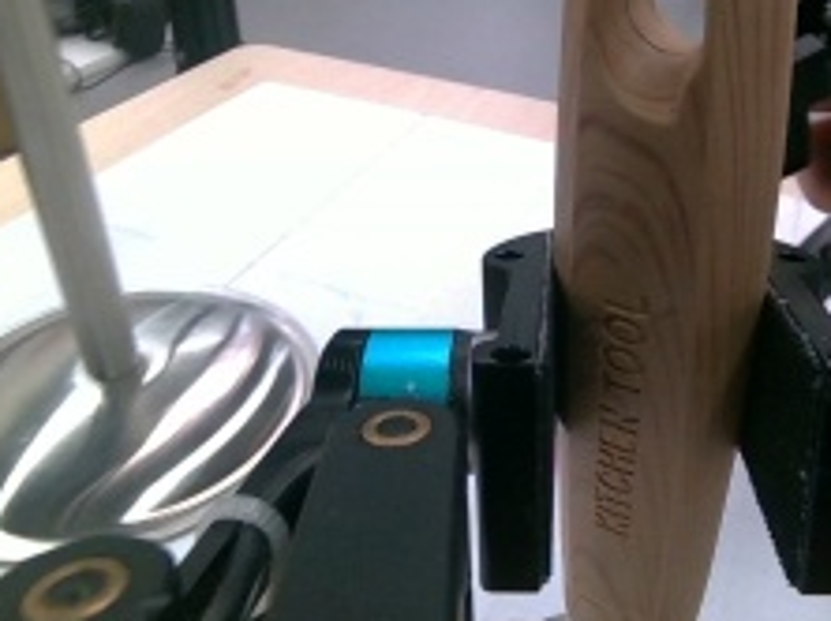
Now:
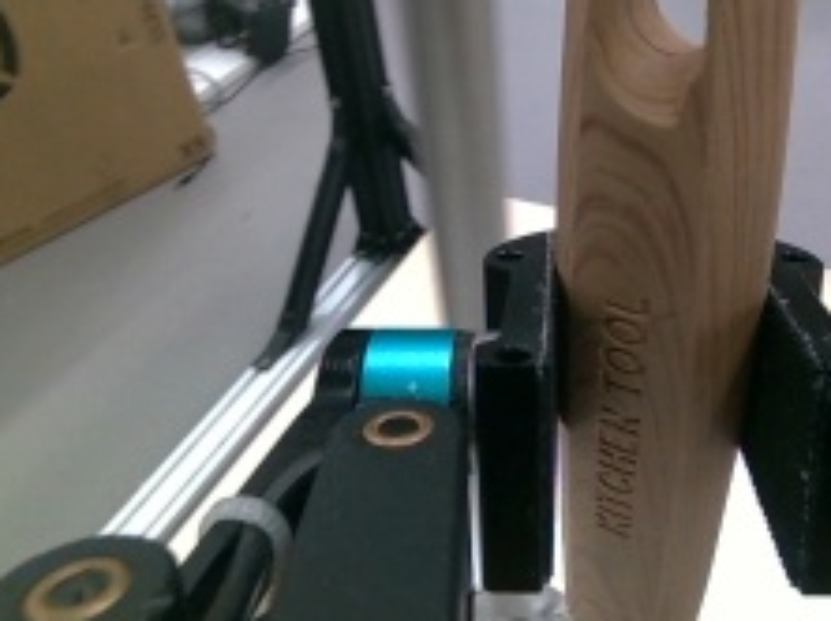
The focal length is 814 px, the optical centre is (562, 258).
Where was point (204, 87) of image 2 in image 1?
[66, 72]
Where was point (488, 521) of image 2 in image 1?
on the gripper
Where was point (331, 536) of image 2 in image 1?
on the gripper
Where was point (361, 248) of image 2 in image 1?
hidden
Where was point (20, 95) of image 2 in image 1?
out of view
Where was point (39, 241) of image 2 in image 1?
out of view
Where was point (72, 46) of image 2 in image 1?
out of view
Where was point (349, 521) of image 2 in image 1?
on the gripper
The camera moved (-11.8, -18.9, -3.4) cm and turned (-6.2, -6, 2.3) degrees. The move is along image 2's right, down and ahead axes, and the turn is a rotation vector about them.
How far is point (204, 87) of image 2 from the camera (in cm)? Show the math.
In image 1: (66, 72)
Lens distortion: small
Without the rotation = (66, 72) rotated by (6.2, 6, -2.3) degrees = (156, 8)
Parallax in y = 8 - 87 = -79 px
Pixels from centre = 8 - 258 = -250 px
Depth = (focal length · move down - pixels from centre · move ahead) / parallax = (814 · (-18.9) - (-250) · (-3.4)) / (-79) = (-15384.6 - 850) / (-79) = -16234.6 / (-79) = 205.5 cm
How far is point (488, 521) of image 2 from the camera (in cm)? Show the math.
In image 1: it moves with the camera, so can't triangulate
Depth by eye ≈ 8.2 cm
